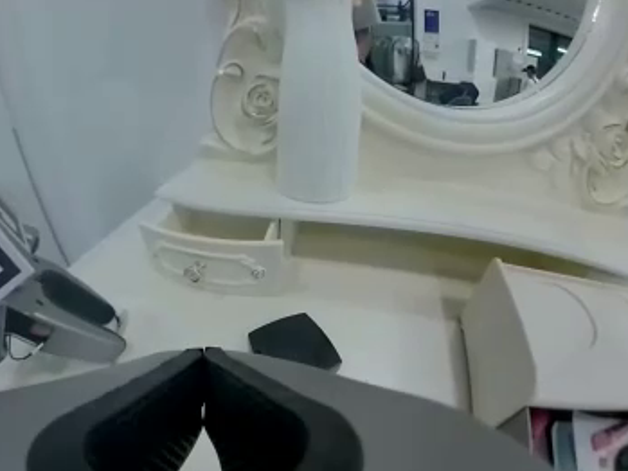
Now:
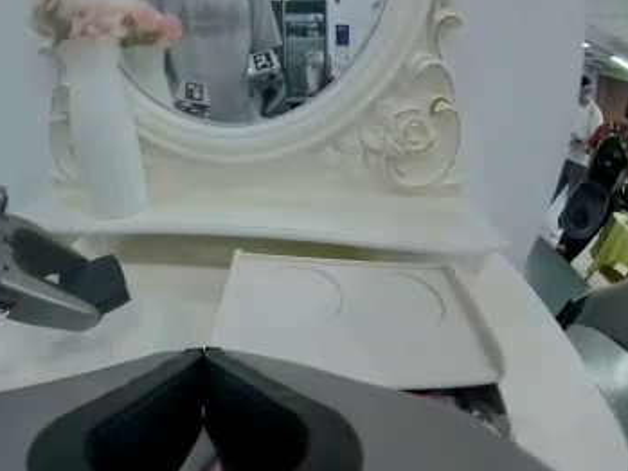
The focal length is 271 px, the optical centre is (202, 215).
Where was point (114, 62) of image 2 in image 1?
[350, 4]
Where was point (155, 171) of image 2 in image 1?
[358, 149]
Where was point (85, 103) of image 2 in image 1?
[312, 48]
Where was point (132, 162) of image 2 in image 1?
[354, 134]
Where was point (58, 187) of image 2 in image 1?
[208, 158]
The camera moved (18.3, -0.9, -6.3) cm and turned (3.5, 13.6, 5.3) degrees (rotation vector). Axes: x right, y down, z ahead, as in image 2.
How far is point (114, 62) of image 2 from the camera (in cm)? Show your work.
Match in image 1: (350, 4)
Lens distortion: too large to triangulate
Estimated depth ≈ 30.7 cm
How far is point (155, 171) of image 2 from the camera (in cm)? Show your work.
Match in image 1: (358, 149)
Lens distortion: too large to triangulate
Estimated depth ≈ 41.7 cm
